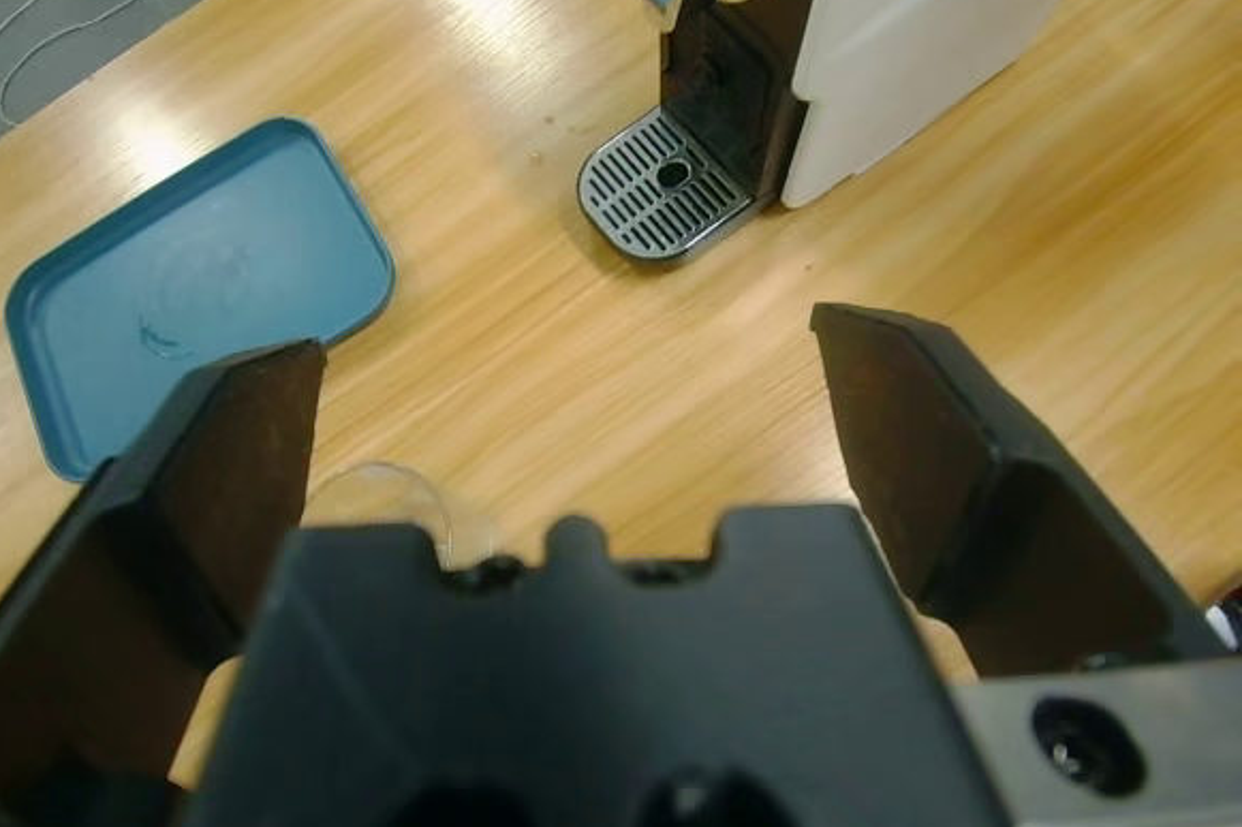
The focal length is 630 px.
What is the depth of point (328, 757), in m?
0.042
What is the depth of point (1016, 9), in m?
0.309
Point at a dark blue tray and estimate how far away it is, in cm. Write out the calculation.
Pixel: (255, 248)
Endpoints: (22, 382), (358, 199)
Size in the image = sqrt((358 - 22)^2 + (382 - 199)^2) = 383 px
Real size ≈ 24.2 cm
Depth = focal length * real size / size in the image = 630 * 24.2 / 383 = 39.8 cm
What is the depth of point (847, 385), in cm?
10.9
